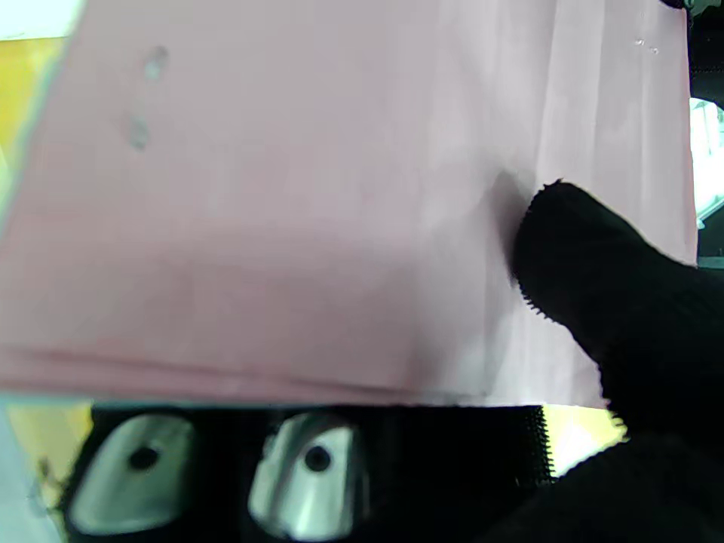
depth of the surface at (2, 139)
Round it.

Approximately 14 in.

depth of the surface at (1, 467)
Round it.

Approximately 14 in.

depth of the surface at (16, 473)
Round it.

Approximately 14 in.

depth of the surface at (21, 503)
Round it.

Approximately 14 in.

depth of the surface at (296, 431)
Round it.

Approximately 3 in.

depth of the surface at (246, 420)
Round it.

Approximately 3 in.

